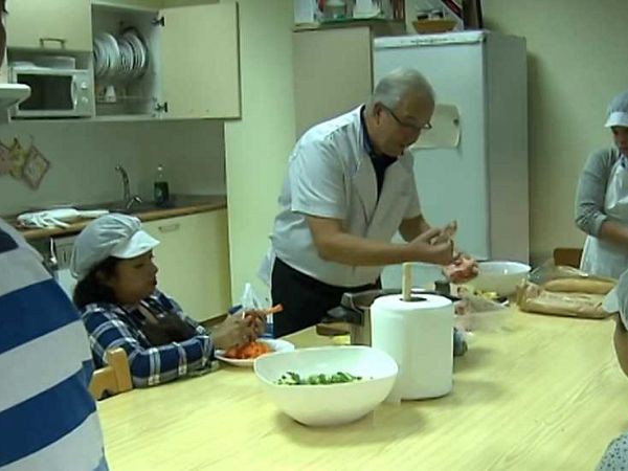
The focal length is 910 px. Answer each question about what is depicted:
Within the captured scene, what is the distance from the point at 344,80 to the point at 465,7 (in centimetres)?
71

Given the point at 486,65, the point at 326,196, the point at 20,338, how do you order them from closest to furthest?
the point at 20,338 → the point at 326,196 → the point at 486,65

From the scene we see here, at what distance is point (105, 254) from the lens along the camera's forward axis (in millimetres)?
2399

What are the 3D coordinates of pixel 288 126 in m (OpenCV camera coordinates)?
(-0.15, -0.63, 5.21)

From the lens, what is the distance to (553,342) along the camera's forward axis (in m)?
2.43

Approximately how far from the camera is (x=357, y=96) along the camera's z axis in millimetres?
4651

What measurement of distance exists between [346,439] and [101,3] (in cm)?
401

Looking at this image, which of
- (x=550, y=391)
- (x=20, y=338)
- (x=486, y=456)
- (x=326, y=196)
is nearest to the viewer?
(x=20, y=338)

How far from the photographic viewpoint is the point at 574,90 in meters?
4.55

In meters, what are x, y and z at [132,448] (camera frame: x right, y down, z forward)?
(-0.34, 0.41, 1.74)

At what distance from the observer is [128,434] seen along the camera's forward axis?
1.82m

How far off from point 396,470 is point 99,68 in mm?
4201

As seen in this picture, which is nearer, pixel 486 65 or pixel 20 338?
pixel 20 338

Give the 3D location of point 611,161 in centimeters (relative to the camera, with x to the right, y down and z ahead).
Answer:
(119, -30, 360)

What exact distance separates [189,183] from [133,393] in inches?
158

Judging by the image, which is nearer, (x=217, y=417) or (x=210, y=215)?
(x=217, y=417)

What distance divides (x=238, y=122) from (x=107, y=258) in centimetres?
305

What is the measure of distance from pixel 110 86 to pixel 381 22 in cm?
179

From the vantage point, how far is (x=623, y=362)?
4.90 ft

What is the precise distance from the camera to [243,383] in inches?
85.0

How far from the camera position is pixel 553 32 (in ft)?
15.0

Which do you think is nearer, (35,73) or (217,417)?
(217,417)

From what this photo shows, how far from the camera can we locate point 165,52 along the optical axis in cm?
551
